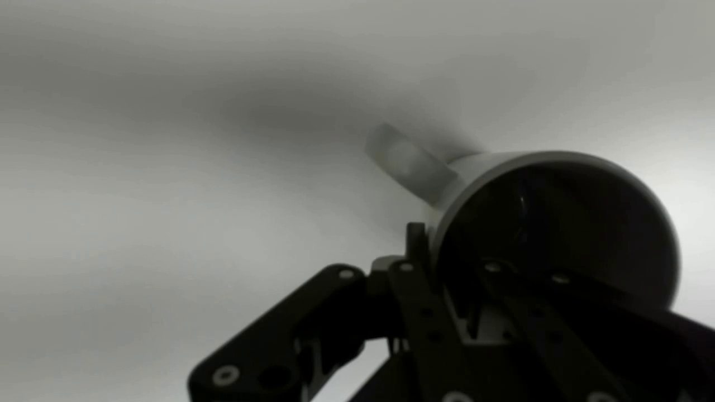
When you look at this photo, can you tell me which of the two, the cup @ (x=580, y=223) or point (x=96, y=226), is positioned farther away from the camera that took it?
Of the cup @ (x=580, y=223) and point (x=96, y=226), the one farther from the camera is point (x=96, y=226).

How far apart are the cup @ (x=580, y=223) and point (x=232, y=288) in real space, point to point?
The segment joining the cup @ (x=580, y=223) and point (x=232, y=288) has a length of 22.6cm.

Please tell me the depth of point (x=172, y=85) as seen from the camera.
From the look of it, point (x=172, y=85) is 27.0cm from the camera.

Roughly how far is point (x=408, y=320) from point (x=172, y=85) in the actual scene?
The direct distance between point (x=408, y=320) and point (x=172, y=85) works out to 24.4cm.

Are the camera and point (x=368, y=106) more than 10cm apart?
Yes

